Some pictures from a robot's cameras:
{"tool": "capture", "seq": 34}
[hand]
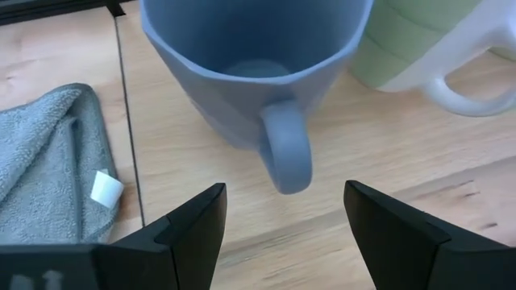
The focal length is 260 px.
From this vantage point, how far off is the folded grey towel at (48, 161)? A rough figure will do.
0.20 meters.
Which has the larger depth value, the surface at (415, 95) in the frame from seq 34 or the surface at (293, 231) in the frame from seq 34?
The surface at (415, 95) in the frame from seq 34.
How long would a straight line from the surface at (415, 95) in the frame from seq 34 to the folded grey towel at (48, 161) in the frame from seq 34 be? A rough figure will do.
0.32 meters.
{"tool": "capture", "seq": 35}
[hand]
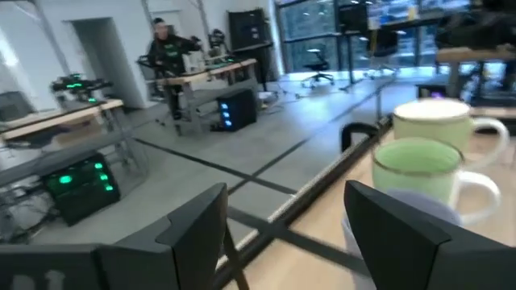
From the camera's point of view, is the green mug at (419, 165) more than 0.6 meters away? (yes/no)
No.
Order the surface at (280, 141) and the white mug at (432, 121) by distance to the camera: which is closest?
The white mug at (432, 121).
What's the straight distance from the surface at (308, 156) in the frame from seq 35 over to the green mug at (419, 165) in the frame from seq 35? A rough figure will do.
2.18 meters.
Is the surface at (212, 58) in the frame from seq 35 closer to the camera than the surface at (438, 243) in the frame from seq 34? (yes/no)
No.
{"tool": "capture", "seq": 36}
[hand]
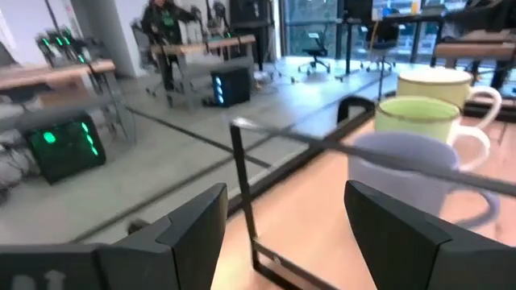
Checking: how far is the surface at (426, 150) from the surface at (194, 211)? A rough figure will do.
0.23 meters.
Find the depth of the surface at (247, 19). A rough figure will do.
3.59 meters.
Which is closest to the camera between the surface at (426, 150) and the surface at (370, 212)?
The surface at (370, 212).
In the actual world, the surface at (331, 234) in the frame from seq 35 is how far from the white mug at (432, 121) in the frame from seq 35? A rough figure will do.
0.19 meters.
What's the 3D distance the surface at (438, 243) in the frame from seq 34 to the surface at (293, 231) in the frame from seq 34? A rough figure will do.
0.15 meters.
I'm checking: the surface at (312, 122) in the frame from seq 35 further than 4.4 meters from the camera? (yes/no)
No.
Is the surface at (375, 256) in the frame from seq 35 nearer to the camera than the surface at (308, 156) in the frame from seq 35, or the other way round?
The surface at (375, 256) in the frame from seq 35.
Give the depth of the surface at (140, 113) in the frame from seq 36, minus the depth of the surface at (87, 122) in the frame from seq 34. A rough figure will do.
3.39 meters.
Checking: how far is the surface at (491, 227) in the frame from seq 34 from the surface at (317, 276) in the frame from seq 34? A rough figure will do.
0.15 meters.
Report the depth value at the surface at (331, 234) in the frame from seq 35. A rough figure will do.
0.34 meters.
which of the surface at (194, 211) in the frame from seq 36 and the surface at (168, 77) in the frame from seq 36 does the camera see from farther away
The surface at (168, 77) in the frame from seq 36.
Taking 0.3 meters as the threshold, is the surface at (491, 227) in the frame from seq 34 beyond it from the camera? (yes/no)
No.
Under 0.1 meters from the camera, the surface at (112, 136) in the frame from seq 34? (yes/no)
No.
